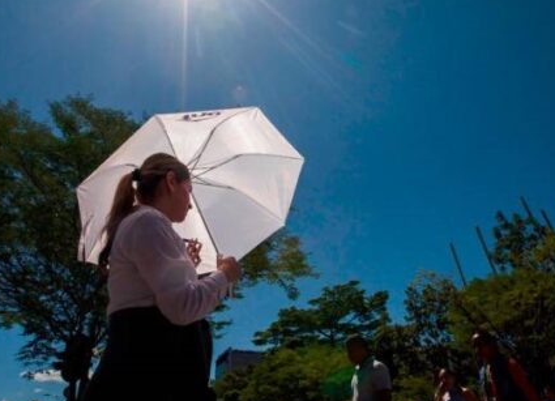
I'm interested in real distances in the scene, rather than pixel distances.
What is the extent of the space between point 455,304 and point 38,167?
1965cm

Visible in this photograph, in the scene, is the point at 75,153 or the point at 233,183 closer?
the point at 233,183

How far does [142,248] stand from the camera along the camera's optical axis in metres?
1.34

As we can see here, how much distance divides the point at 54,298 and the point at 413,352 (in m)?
21.5

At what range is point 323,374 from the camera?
25199 mm

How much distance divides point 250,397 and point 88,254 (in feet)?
93.8

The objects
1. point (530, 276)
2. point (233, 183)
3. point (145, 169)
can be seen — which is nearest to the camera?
point (145, 169)

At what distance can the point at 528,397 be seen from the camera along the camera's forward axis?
4086 mm

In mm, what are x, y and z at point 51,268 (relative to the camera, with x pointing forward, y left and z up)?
(12062, 6666, -1966)

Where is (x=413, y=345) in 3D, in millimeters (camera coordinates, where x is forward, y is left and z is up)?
(26390, -8311, -8821)

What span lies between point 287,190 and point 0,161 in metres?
11.6

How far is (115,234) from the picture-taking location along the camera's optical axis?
1504 millimetres

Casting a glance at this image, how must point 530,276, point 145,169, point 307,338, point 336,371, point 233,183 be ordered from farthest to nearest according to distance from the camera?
point 307,338
point 336,371
point 530,276
point 233,183
point 145,169

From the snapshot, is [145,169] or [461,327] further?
[461,327]

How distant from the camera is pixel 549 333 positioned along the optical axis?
18.3 metres

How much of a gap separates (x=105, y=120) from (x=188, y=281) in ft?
42.4

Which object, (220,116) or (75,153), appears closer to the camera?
(220,116)

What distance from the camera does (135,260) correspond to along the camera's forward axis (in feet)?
4.45

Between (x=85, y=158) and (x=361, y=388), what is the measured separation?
10.4m

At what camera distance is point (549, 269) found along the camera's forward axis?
21.2m

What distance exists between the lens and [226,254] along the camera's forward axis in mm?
2364

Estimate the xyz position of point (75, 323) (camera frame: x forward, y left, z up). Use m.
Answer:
(12.55, 6.13, -3.66)

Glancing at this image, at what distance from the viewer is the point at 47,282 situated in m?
12.0
